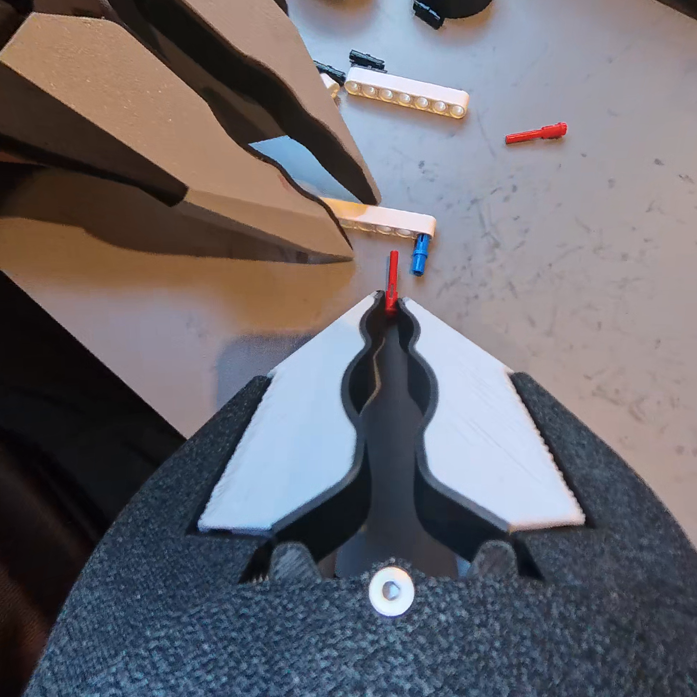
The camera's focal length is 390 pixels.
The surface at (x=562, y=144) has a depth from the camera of 16.1 cm.
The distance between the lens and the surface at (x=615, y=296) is 14.4 cm.
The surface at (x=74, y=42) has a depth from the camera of 9.5 cm.
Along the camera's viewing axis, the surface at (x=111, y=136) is 10.0 cm out.
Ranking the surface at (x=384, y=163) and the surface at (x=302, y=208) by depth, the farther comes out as the surface at (x=384, y=163).
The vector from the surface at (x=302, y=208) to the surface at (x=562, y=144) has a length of 12.2 cm.
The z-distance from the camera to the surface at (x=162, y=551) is 6.4 cm.
